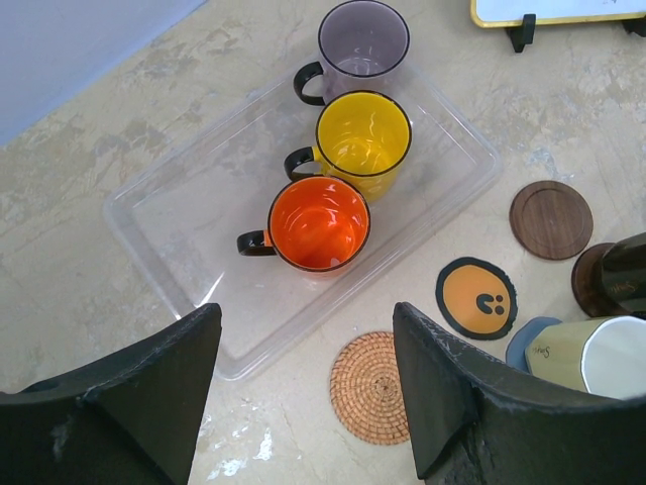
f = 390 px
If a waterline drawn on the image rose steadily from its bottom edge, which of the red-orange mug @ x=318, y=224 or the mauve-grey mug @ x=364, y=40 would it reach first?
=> The red-orange mug
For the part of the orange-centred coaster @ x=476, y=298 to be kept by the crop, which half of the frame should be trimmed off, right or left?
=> Left
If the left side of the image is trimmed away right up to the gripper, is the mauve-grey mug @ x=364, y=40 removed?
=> No
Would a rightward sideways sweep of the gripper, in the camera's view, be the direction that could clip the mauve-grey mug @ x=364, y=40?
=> Yes
